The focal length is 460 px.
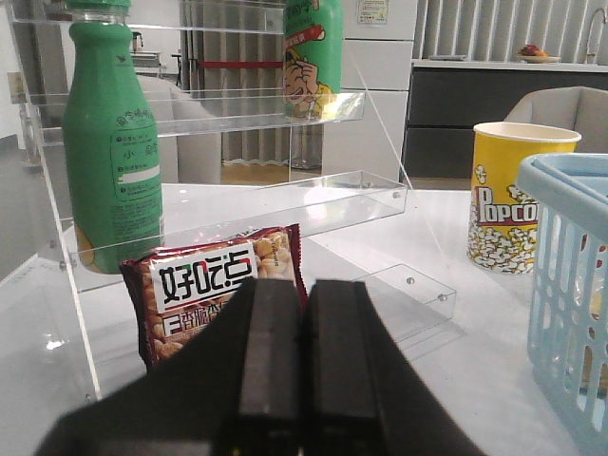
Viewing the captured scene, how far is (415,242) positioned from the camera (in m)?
0.681

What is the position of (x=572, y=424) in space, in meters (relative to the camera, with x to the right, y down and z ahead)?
(0.196, 0.159, 0.344)

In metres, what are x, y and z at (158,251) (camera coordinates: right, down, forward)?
(-0.105, 0.032, 0.335)

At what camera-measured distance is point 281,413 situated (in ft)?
0.229

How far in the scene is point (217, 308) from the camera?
0.341 m

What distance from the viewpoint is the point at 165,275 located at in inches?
12.70

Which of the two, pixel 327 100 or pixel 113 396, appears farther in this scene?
pixel 327 100

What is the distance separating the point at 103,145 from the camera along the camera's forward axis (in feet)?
1.054

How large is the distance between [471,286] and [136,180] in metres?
0.407

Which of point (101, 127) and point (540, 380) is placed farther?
point (540, 380)

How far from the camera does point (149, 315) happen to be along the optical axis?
319mm

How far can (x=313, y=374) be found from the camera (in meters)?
0.076

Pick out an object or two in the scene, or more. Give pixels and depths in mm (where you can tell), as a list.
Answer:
- snack bag (213,285): 340 mm
- popcorn cup (514,203): 555 mm
- basket (570,285): 335 mm
- clear acrylic shelf (237,214)

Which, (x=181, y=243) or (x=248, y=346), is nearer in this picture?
(x=248, y=346)

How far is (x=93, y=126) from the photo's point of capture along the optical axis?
31.8 cm

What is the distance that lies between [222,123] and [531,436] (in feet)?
1.185

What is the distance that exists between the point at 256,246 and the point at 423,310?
234mm
